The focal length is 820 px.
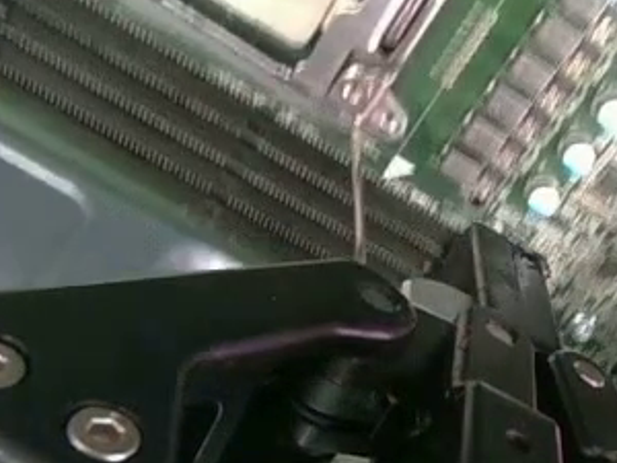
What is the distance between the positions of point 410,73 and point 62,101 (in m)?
0.096

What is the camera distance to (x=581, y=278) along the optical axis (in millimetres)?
232

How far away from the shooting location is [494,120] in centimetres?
20.8

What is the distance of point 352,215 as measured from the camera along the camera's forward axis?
237mm

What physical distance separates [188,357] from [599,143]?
15.8 centimetres

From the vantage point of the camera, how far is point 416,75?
214 millimetres

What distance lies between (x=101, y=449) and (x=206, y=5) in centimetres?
15.9

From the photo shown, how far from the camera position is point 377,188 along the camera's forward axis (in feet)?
0.761

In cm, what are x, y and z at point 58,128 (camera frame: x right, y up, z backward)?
(-6.8, 2.8, -24.4)

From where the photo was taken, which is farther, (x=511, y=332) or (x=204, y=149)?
(x=204, y=149)

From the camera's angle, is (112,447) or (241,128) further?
(241,128)

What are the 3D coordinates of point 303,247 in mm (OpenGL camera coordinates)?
(-1, -5, -246)

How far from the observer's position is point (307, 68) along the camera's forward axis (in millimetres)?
214

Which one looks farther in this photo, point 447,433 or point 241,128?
point 241,128

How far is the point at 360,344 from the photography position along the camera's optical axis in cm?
10.3

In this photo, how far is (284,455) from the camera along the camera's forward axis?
106 millimetres

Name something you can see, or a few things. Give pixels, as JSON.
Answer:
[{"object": "thin metal wire", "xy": [356, 175]}]

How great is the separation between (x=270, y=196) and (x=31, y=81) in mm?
70
